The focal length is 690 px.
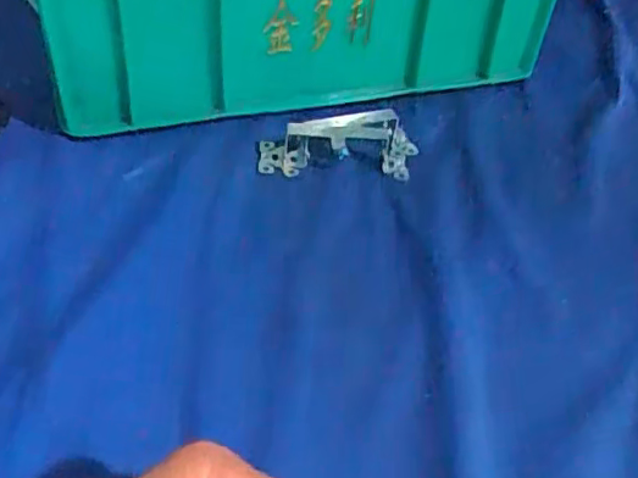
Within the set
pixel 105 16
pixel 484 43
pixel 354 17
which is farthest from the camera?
pixel 484 43

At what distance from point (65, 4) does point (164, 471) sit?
0.332 meters

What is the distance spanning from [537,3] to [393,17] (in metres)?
0.121

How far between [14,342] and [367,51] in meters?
0.365

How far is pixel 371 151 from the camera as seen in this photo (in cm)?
49.4

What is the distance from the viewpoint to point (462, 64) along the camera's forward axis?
56.9cm

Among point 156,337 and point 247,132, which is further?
point 156,337

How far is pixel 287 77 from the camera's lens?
536mm

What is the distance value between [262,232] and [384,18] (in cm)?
18.4

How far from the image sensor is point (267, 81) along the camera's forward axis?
0.547 metres

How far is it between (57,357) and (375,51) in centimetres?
35.7

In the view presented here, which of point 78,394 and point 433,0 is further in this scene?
point 78,394

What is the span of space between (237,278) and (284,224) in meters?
0.060

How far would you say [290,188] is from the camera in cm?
50.0

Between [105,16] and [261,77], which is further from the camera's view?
[261,77]

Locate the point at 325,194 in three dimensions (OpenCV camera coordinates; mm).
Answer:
(4, -32, 502)

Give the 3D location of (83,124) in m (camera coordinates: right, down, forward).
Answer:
(-0.170, -0.082, 0.497)

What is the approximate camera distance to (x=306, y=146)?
1.602 feet

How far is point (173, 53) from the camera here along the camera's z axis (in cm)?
56.7

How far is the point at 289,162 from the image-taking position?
493 millimetres

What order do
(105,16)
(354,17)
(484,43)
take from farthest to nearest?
1. (484,43)
2. (354,17)
3. (105,16)

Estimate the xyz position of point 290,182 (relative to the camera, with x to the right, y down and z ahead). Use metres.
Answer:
(-0.020, -0.041, 0.499)

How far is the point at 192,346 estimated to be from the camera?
0.572 meters
